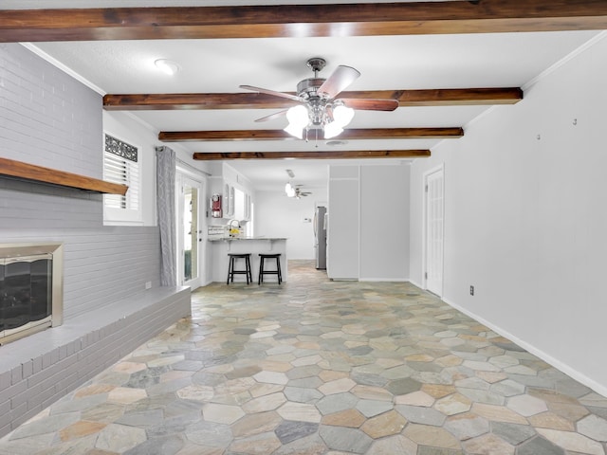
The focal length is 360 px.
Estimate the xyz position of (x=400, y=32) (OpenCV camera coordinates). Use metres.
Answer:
(0.58, -1.17, 2.17)

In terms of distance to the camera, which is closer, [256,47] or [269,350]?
[256,47]

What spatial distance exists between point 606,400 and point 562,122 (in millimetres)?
1993

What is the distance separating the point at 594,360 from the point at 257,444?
2.31m

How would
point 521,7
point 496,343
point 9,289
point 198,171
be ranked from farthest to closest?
point 198,171, point 496,343, point 9,289, point 521,7

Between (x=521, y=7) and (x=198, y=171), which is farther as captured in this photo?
(x=198, y=171)

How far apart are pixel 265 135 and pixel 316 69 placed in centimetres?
197

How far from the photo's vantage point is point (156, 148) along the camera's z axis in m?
4.80

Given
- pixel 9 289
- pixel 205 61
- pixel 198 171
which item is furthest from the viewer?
pixel 198 171

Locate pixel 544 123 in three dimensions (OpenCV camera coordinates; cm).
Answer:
(204, -88, 306)

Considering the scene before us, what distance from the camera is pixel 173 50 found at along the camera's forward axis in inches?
105

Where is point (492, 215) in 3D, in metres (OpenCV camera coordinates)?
(2.05, -0.13, 3.94)

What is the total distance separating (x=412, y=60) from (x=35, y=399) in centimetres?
343

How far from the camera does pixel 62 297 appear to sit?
287cm

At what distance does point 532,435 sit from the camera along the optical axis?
6.40 feet

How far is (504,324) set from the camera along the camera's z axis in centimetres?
370

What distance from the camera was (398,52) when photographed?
2.70 meters

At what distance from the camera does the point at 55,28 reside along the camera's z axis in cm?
212

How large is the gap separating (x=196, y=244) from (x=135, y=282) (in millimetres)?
2416

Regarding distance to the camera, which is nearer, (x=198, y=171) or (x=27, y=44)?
(x=27, y=44)

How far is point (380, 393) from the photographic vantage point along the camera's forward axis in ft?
8.02

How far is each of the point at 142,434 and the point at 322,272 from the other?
281 inches

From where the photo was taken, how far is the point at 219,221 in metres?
7.38
